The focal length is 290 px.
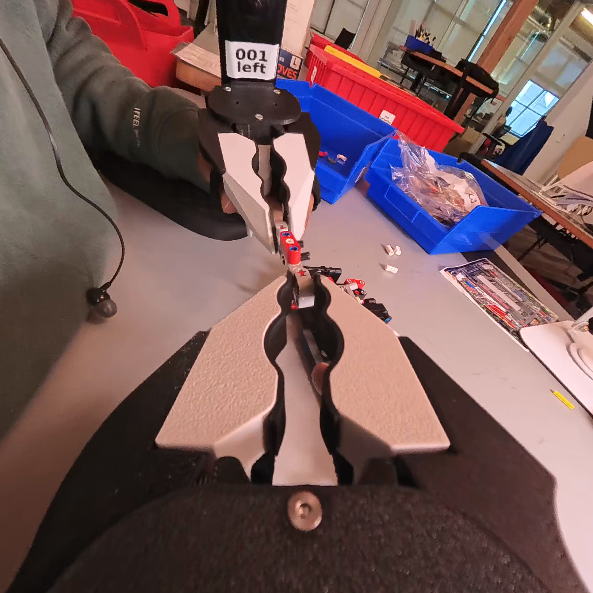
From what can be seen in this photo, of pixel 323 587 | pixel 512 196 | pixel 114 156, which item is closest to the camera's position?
pixel 323 587

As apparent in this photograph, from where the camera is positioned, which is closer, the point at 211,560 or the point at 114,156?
the point at 211,560

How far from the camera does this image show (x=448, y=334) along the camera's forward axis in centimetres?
34.8

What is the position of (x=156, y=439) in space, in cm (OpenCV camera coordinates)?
(-3.0, 3.1, 6.4)

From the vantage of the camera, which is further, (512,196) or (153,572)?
(512,196)

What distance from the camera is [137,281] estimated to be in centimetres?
24.4

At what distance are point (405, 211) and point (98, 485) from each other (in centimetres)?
52.7

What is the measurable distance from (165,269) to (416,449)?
252mm

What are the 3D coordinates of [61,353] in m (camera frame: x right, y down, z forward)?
(-0.144, 0.035, 0.185)

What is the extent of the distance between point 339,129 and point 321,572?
0.756 metres

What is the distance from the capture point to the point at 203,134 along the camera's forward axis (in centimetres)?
21.7

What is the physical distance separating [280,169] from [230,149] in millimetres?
37

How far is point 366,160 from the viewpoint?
1.564 ft

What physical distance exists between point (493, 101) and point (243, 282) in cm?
659.3

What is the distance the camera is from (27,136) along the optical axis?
0.563 ft

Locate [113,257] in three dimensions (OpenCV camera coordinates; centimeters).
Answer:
(-15.2, -3.3, 25.2)

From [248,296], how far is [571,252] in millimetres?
1911

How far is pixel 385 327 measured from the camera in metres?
0.097

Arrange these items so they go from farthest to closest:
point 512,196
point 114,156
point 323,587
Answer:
point 512,196
point 114,156
point 323,587

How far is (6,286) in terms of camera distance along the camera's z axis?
0.508 feet

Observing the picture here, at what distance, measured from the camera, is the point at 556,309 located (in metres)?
0.523

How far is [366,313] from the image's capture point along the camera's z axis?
104 millimetres
